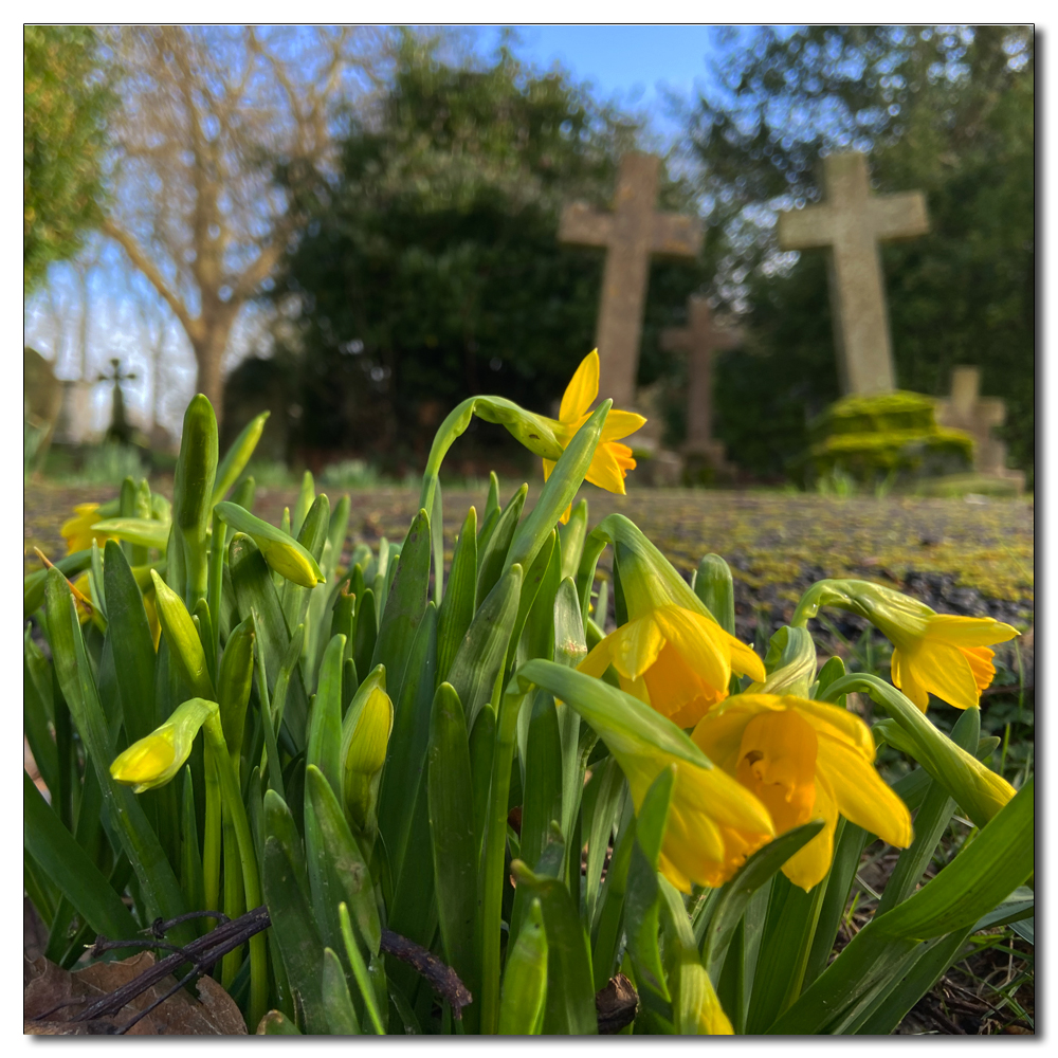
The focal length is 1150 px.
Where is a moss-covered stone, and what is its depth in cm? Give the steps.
Pixel: (886, 440)
Edge pixels: (809, 438), (972, 442)
Size in the image = sqrt((972 - 809)^2 + (442 - 438)^2) = 163 px
Actual size: about 70.9 cm
Depth = focal length * actual size / size in the image = 1150 * 70.9 / 163 = 500.2 cm
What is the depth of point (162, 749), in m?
1.551
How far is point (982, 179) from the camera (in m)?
6.474
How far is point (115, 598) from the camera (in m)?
1.704
